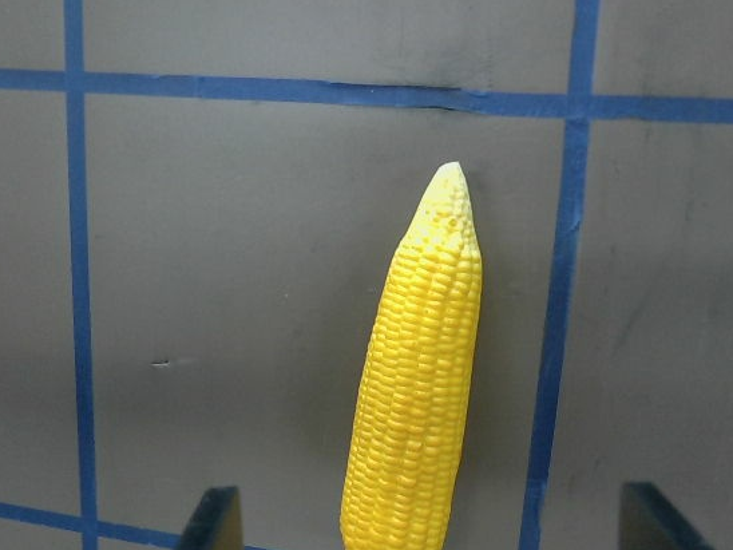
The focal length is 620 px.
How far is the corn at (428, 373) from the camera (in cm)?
26.3
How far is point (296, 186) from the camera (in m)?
0.292
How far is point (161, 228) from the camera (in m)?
0.307
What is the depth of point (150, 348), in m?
0.320
